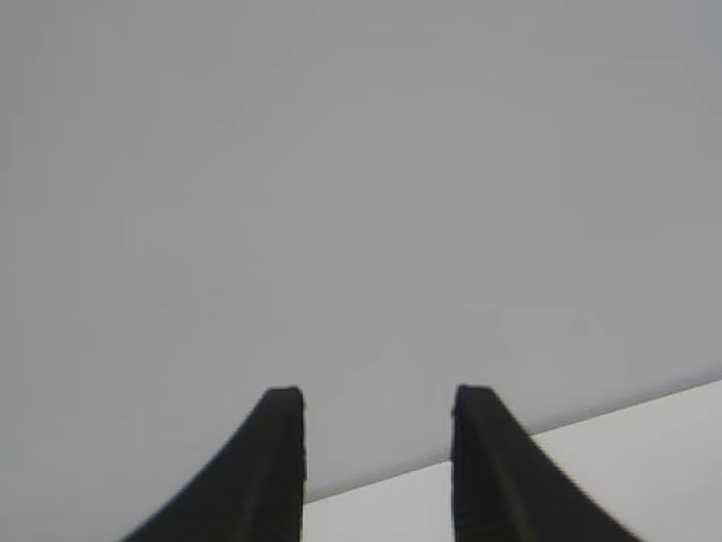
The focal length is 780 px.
Estimate how far from the lens the spot at (607, 267) is. No need to be exact.
Approx. 557mm.
What is the direct line distance between the spot at (397, 303) and the spot at (607, 267)? No need to be exact.
Approx. 157mm.
how far away is the spot at (397, 303) from the camera in this shot
No need to be exact.
Approx. 527mm.
